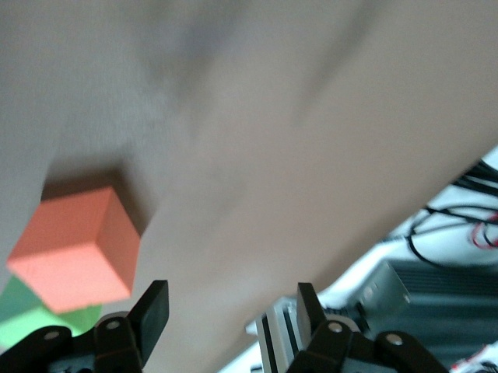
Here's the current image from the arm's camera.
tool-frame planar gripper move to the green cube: 16.2 centimetres left and 3.8 centimetres down.
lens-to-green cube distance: 22.8 centimetres.
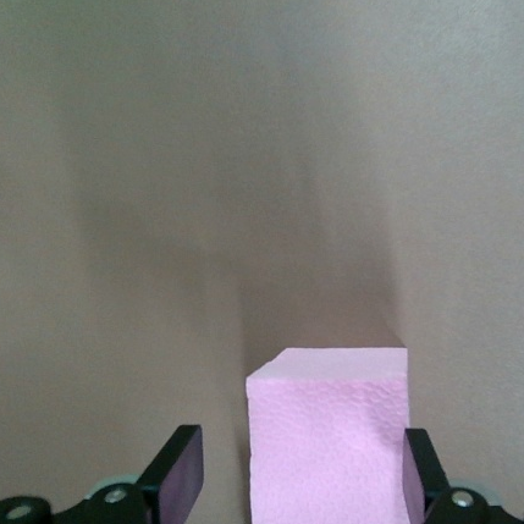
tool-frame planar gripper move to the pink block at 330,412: 1.0 centimetres right and 1.8 centimetres up.
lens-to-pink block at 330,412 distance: 16.4 centimetres.
